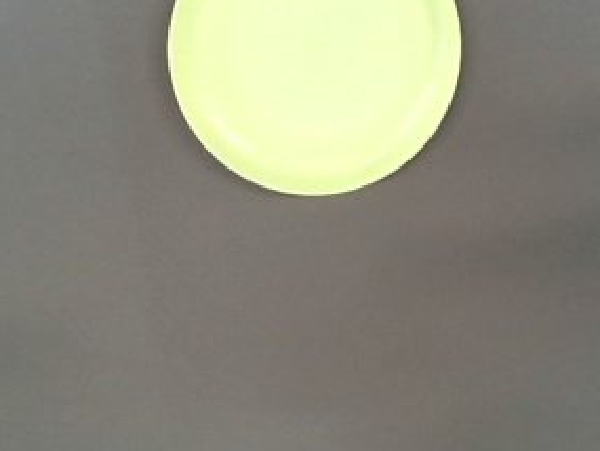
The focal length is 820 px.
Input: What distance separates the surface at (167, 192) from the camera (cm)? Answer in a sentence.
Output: I'd estimate 54.9 cm.
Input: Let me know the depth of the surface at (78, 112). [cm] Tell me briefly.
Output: About 53.1 cm from the camera.
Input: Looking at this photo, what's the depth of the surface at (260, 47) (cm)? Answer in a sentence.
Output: The camera is 51.9 cm from the surface at (260, 47).
